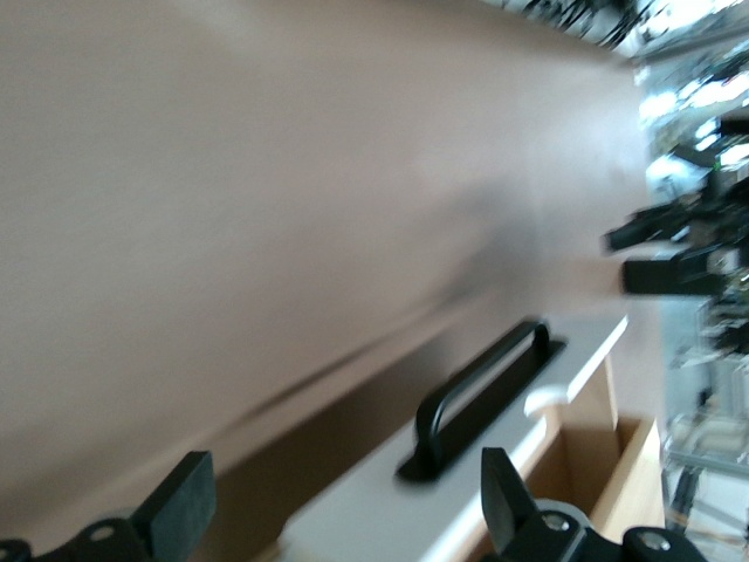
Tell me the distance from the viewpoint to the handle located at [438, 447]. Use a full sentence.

The handle located at [438, 447] sits 270 mm from the camera.

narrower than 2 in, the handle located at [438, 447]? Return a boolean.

True

